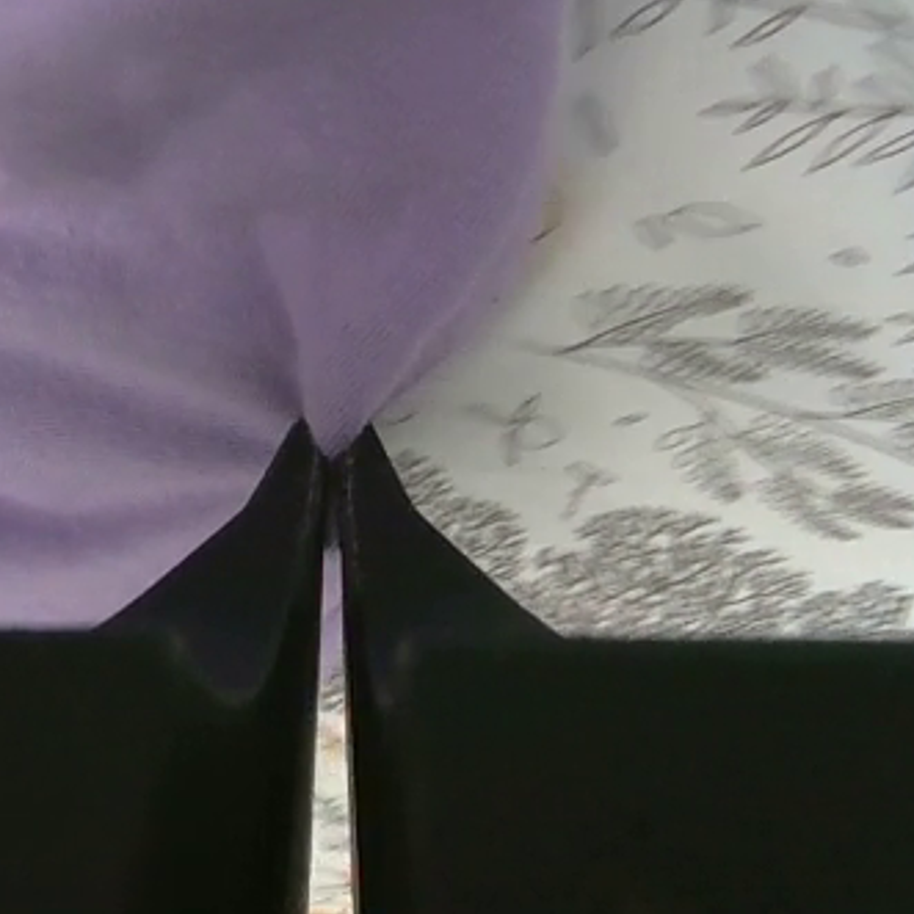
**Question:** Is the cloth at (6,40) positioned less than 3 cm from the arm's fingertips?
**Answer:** No

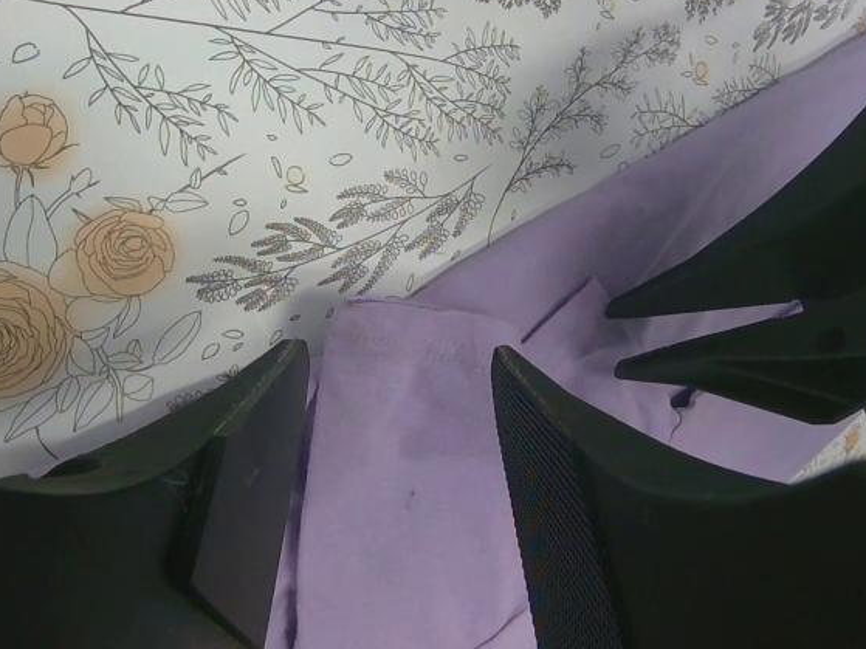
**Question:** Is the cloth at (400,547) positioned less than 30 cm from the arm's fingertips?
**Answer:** Yes

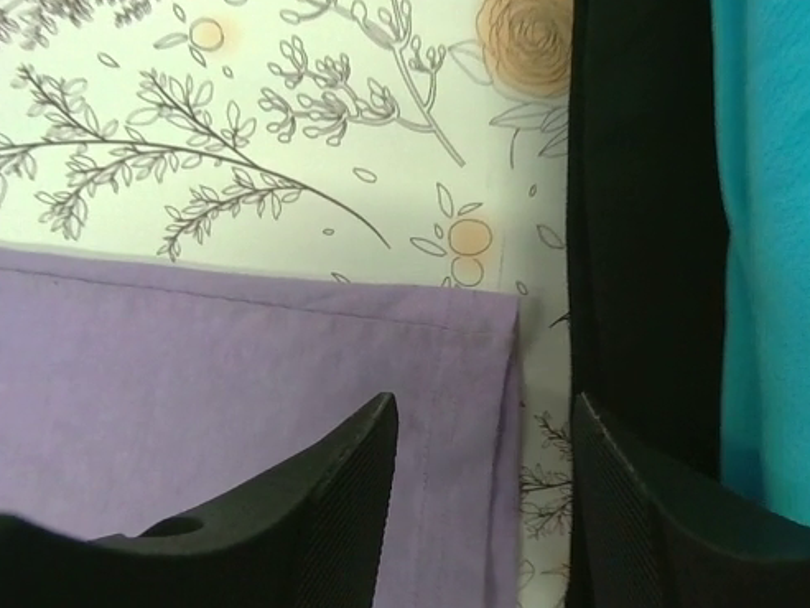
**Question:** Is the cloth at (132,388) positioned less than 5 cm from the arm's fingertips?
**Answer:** No

